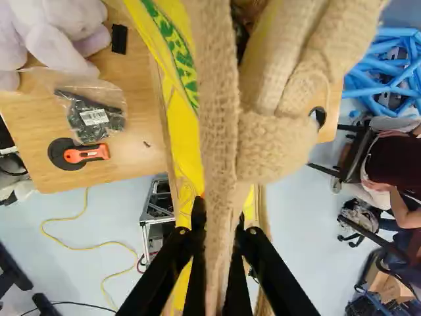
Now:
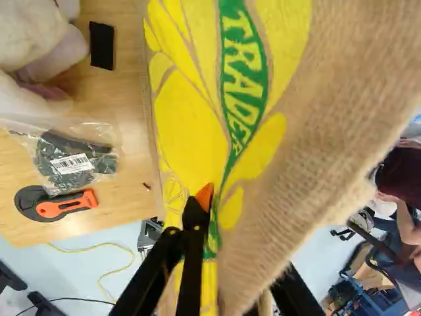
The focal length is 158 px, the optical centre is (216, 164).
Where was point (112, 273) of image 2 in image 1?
[115, 275]
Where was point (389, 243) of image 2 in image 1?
[397, 243]
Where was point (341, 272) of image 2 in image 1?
[356, 286]
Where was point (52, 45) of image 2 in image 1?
[93, 29]
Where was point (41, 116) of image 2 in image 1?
[82, 70]
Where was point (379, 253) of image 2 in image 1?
[388, 255]
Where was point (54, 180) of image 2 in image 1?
[80, 131]
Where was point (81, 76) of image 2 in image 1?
[105, 58]
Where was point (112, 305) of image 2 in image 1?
[114, 313]
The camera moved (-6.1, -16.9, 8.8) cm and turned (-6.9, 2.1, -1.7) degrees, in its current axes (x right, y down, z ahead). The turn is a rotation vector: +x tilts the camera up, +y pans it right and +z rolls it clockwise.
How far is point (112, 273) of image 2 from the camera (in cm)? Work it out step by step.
Match in image 1: (115, 275)
Lens distortion: small
With the camera's turn undone = (115, 275) rotated by (6.9, -2.1, 1.7) degrees = (111, 248)
Shift in y = 248 − 273 = -25 px
Pixels from centre = 248 − 164 = 84 px
Depth = (focal length × move down − pixels from centre × move ahead) ÷ shift = (158 × (-16.9) − 84 × 8.8) ÷ (-25) = (-2670.2 − 739.2) ÷ (-25) = -3409.4 ÷ (-25) = 136.4 cm
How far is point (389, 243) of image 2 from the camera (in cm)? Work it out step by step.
Match in image 1: (397, 243)
Lens distortion: too large to triangulate
Depth by eye ≈ 166.1 cm
